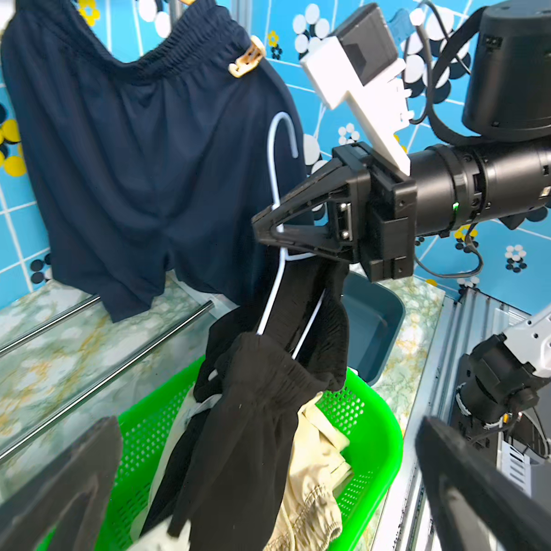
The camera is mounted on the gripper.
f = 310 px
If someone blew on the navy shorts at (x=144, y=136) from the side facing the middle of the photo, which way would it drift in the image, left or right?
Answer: left
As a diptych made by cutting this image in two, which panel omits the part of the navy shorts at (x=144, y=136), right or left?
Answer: right
